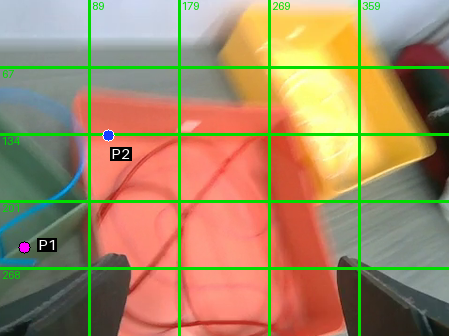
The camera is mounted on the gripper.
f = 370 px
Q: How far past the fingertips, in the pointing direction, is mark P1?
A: 1.4 inches
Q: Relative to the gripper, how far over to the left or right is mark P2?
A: 4.0 inches to the left
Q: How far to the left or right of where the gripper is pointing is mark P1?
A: 4.5 inches to the left
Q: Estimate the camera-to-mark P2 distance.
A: 11.5 inches
